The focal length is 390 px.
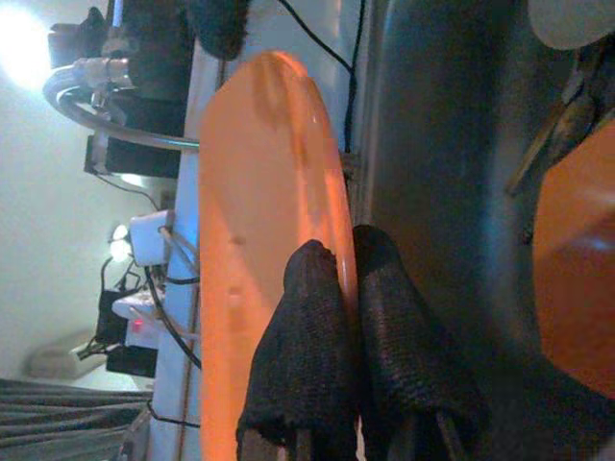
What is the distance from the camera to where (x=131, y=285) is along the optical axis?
1.854 ft

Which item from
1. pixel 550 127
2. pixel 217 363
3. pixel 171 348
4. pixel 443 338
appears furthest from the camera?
pixel 171 348

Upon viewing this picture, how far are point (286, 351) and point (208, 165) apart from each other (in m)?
0.195

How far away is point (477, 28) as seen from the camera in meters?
0.451

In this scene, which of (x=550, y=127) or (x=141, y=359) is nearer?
(x=550, y=127)

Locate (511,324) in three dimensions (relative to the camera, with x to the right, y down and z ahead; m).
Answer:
(0.211, 0.098, 0.408)

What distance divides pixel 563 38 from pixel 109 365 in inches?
25.83

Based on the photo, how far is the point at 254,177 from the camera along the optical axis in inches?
7.66

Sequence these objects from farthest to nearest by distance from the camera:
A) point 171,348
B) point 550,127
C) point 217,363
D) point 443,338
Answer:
1. point 171,348
2. point 550,127
3. point 217,363
4. point 443,338

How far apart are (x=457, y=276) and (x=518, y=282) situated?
63 mm

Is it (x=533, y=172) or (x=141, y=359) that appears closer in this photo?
(x=533, y=172)

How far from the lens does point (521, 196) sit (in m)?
0.441

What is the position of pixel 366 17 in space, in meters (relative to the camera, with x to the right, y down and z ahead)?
(0.079, -0.302, 0.548)

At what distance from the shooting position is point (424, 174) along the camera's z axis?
46.9cm

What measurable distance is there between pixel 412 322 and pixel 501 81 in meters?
0.489

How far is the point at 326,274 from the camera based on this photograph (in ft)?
0.256

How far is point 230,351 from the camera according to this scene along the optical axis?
0.226 meters

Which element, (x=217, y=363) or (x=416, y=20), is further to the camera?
(x=416, y=20)

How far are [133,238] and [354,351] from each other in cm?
47.9

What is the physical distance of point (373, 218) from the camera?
46.4 cm

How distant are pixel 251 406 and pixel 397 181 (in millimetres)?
432

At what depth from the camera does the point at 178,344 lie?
496mm

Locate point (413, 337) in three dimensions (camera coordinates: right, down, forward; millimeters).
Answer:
(17, 17, 63)
